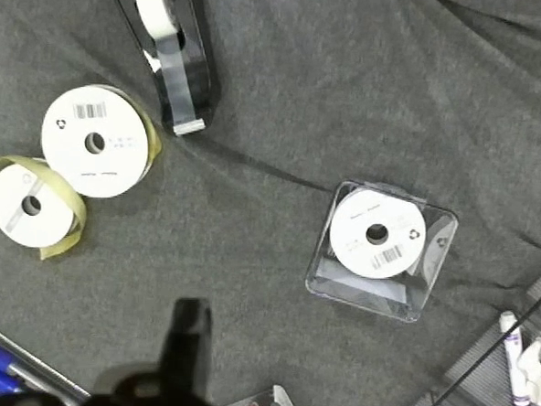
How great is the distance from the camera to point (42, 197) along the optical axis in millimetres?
640

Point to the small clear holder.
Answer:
[362,302]

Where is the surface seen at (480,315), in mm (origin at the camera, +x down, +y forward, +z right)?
(107, 631, 199)

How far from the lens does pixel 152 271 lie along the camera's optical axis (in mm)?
670

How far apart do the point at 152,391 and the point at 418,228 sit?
19.28 inches

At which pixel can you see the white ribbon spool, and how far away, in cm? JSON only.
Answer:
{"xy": [362, 245], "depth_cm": 59.1}

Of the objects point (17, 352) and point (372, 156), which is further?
point (17, 352)

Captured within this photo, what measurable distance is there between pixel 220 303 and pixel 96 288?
0.13 meters

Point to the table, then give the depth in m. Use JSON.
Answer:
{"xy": [253, 225], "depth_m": 0.638}

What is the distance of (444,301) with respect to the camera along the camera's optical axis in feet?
2.06

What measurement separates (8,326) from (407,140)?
459 millimetres

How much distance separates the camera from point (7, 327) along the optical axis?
0.71 meters

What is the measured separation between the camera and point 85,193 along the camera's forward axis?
2.074 feet

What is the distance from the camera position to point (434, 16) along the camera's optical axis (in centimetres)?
55.5

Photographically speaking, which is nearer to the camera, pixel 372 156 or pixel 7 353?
pixel 372 156

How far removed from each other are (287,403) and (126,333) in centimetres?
18.3

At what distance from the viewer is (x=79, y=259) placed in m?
0.68

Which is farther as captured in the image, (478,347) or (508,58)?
(478,347)

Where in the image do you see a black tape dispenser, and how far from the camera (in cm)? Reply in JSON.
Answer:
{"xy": [198, 58], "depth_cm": 55.3}

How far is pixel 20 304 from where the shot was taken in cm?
70.4

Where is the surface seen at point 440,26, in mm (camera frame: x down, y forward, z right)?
(-143, 558, 138)
